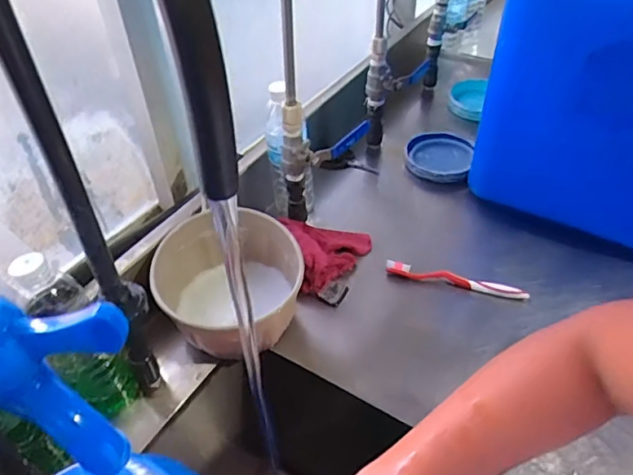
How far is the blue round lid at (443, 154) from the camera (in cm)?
89.0
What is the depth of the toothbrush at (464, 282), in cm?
70.5
